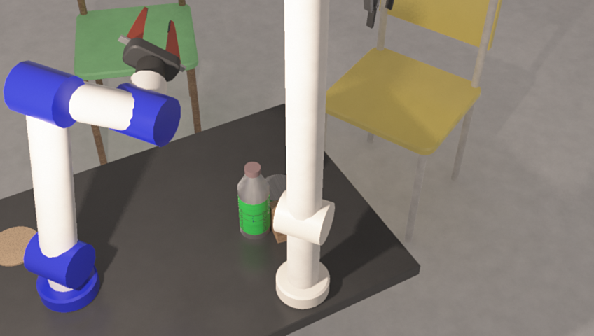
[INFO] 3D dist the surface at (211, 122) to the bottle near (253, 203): 1.8 m.
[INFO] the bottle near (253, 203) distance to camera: 1.4 m.
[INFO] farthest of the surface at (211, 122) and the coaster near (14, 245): The surface at (211, 122).
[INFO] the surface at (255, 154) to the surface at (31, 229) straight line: 0.5 m.
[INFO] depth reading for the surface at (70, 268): 1.3 m.
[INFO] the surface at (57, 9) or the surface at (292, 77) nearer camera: The surface at (292, 77).
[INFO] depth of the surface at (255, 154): 1.6 m.
